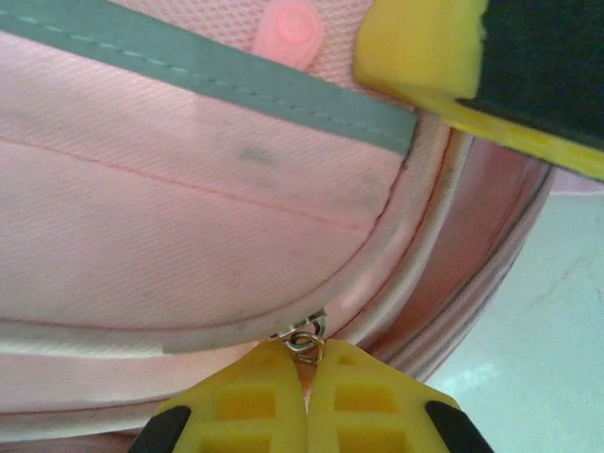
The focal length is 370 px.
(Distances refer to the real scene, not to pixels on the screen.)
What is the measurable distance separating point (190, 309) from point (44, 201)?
0.04 m

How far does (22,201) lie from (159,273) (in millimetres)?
28

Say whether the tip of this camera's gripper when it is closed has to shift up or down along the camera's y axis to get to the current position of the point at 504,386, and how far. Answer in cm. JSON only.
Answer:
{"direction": "down", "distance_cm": 4.1}

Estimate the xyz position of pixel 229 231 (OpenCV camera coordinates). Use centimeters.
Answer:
(-1.5, 0.1, 7.9)

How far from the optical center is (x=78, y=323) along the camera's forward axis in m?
0.07

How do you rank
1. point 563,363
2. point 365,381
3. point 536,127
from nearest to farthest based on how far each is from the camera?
1. point 536,127
2. point 365,381
3. point 563,363

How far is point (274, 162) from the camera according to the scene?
0.248 feet

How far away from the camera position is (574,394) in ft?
0.58

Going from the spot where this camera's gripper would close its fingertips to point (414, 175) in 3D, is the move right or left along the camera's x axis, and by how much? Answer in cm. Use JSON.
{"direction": "right", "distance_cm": 2.4}

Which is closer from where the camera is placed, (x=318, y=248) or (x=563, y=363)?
(x=318, y=248)

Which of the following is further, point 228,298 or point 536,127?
point 228,298

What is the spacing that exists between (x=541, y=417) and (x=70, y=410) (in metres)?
0.20

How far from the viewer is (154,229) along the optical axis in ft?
0.24

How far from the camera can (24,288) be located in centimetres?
7.1

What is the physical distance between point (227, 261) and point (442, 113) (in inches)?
2.09

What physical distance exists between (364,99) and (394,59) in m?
0.01

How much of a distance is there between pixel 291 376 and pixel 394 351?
0.05 m

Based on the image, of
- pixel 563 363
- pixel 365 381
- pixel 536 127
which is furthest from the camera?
pixel 563 363

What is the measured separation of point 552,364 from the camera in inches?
6.91

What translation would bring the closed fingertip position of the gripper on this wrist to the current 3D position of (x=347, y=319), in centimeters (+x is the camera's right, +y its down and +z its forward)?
(1.0, -1.0, 0.5)

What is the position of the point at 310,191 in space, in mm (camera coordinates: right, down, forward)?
(2, -7, 80)

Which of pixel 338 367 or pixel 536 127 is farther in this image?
pixel 338 367

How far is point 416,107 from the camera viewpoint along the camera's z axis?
78 mm

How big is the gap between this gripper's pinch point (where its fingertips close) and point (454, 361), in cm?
10.8

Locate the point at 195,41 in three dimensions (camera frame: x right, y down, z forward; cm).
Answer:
(-1.9, -3.2, 6.5)

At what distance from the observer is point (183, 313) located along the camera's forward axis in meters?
0.08

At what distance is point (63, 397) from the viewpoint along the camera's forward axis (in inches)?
3.52
